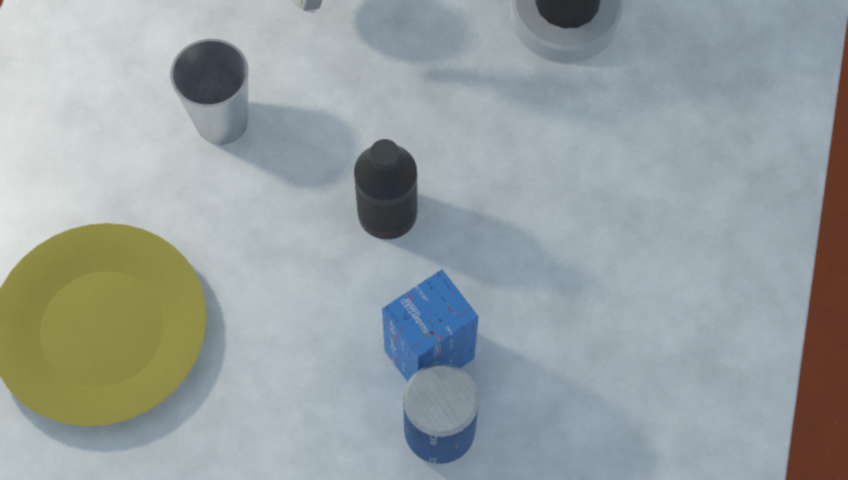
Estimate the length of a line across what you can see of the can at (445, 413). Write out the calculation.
Actual size ~ 7.2 cm
Opposite edges: (403, 413), (477, 413)
Size in pixels = 477 - 403 = 74 px
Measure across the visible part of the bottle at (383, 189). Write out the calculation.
Actual size ~ 6.3 cm
Opposite edges: (355, 189), (416, 189)
Size in pixels = 416 - 355 = 61 px
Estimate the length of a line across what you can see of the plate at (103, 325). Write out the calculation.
Actual size ~ 22.5 cm
Opposite edges: (103, 223), (103, 424)
Size in pixels = 424 - 223 = 201 px
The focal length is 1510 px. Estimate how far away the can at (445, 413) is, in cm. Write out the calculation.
Distance from the camera = focal length * actual size / size in pixels = 1510 * 7.2 / 74 = 146.9 cm
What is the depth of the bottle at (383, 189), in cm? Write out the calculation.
Distance from the camera = focal length * actual size / size in pixels = 1510 * 6.3 / 61 = 156.0 cm
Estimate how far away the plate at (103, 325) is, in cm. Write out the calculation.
Distance from the camera = focal length * actual size / size in pixels = 1510 * 22.5 / 201 = 169.0 cm
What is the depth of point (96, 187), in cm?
168.0
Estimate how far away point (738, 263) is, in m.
1.646
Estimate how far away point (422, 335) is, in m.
1.475
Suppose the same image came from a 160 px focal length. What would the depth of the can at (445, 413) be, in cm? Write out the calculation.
Distance from the camera = focal length * actual size / size in pixels = 160 * 7.2 / 74 = 15.6 cm
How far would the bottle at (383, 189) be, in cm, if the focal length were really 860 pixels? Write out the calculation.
Distance from the camera = focal length * actual size / size in pixels = 860 * 6.3 / 61 = 88.8 cm
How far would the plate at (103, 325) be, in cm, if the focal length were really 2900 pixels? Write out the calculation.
Distance from the camera = focal length * actual size / size in pixels = 2900 * 22.5 / 201 = 324.6 cm
